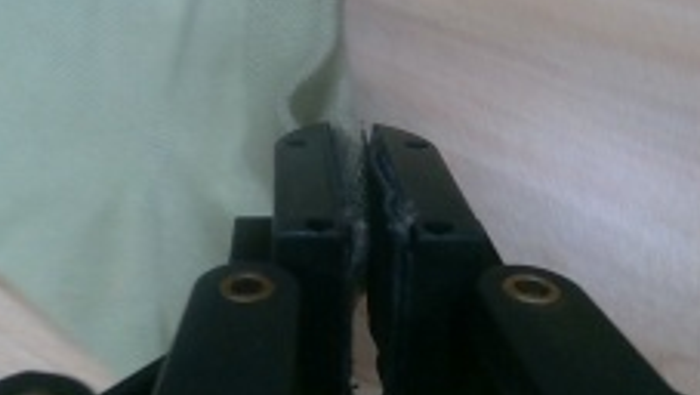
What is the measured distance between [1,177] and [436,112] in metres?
0.091

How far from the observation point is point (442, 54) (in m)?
0.153

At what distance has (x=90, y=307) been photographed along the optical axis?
0.376ft

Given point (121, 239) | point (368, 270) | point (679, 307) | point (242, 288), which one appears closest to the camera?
point (242, 288)

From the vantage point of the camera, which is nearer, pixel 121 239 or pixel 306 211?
pixel 306 211

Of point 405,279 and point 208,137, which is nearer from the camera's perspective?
point 405,279

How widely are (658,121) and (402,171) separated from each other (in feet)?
0.284

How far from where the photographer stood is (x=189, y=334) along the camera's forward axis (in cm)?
6.3

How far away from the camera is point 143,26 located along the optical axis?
0.134m

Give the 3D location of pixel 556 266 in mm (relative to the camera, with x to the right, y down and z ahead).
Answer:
(42, 14, 144)

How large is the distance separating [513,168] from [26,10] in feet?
0.361

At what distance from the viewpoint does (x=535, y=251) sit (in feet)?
0.472

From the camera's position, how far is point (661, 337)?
0.142 m

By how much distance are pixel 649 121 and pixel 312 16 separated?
0.078 meters

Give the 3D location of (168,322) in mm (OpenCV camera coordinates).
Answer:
(-30, 21, 111)

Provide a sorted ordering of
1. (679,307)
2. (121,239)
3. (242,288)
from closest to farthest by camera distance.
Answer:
1. (242,288)
2. (121,239)
3. (679,307)

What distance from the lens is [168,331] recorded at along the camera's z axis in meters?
0.110

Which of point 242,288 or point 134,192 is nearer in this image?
point 242,288

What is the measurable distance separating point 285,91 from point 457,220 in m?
0.056

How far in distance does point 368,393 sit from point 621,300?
5.6 cm

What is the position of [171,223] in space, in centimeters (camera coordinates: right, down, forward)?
(-3.2, 0.5, 11.6)

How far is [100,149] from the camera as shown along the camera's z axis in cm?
12.3

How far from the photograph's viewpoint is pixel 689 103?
15.4 cm
